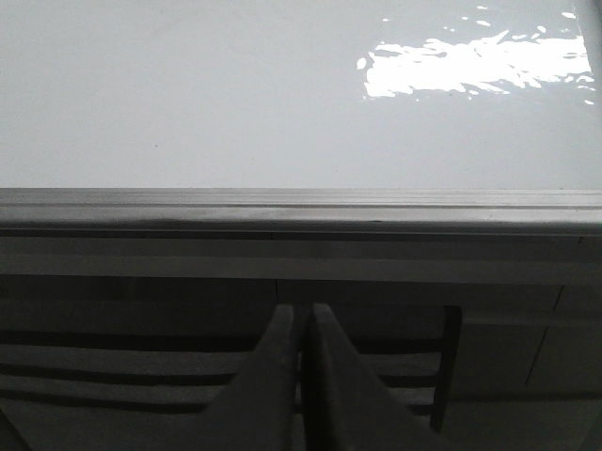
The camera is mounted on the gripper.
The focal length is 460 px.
From this vantage point, how far off is the point at (475, 215)? Roughly is fine.
23 cm
Could you tell me how far apart the point at (439, 30) and the point at (150, 209) really are? Roughly is fine.
18 cm
Calculate the distance from the point at (475, 215) to the point at (338, 40). Roughly is fine.
12 cm
What distance is the point at (189, 393) from the camera at? Roughly is fine.
41 cm
The point at (189, 393) to the point at (436, 54), how far? Roughly is fine.
34 cm
Camera-to-point at (439, 30) range? Roughly is fine.
25 cm
Where along the depth axis is the point at (338, 40), counting from the camera? Roughly is fine.
26 cm
does the point at (150, 209) sit further than 10 cm away from the lens
(yes/no)
yes
